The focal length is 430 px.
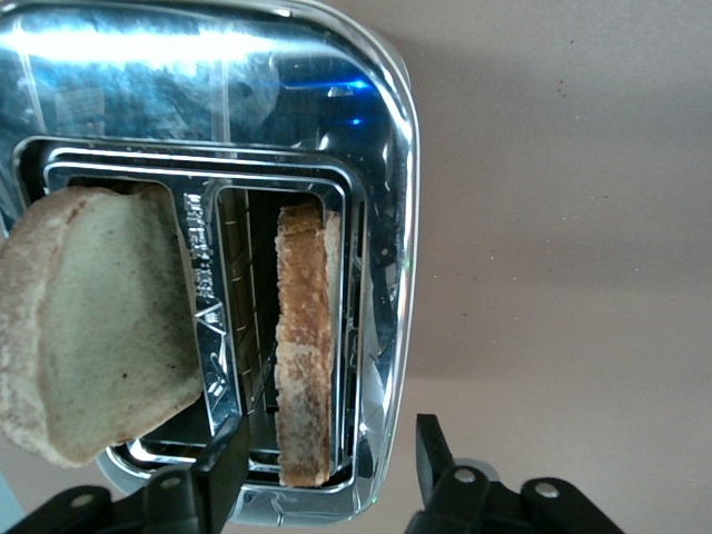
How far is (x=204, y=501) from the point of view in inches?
4.50

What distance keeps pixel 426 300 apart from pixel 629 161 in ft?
0.595

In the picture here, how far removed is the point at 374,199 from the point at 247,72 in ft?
0.173

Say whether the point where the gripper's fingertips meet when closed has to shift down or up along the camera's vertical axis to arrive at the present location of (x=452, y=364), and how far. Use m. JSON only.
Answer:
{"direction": "down", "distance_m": 0.023}

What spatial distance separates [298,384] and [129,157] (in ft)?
0.302

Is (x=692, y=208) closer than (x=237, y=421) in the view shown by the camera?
No

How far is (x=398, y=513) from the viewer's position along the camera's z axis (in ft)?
1.682

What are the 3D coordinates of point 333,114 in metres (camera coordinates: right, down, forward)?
(-0.008, -0.046, 0.127)

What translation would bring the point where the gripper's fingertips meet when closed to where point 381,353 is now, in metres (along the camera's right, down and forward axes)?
(0.019, -0.030, 0.008)

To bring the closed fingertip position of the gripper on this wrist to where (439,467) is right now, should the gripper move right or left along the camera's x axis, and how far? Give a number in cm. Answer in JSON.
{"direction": "right", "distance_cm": 3.3}

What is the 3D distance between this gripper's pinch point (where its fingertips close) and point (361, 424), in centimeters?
2.9

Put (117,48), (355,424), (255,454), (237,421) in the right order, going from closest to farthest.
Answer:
(117,48)
(237,421)
(355,424)
(255,454)

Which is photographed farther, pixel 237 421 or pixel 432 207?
pixel 432 207

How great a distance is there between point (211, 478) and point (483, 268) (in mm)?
277

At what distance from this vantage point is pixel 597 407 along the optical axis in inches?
16.25

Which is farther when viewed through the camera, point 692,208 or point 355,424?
point 692,208

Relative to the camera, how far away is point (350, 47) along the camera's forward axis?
12.0 centimetres

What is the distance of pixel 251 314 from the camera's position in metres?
0.187

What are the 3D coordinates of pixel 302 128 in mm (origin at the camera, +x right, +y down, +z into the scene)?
(-17, -43, 129)

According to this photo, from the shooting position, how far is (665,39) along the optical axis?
0.268 m

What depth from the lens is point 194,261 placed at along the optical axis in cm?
15.6

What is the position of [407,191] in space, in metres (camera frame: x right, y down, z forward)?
(0.016, -0.026, 0.140)

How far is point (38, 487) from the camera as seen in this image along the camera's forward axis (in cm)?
54.0

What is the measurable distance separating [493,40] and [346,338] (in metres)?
0.224

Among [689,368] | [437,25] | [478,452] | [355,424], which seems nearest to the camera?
[355,424]

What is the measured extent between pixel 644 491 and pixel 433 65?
0.491 metres

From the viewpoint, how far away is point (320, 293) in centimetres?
14.4
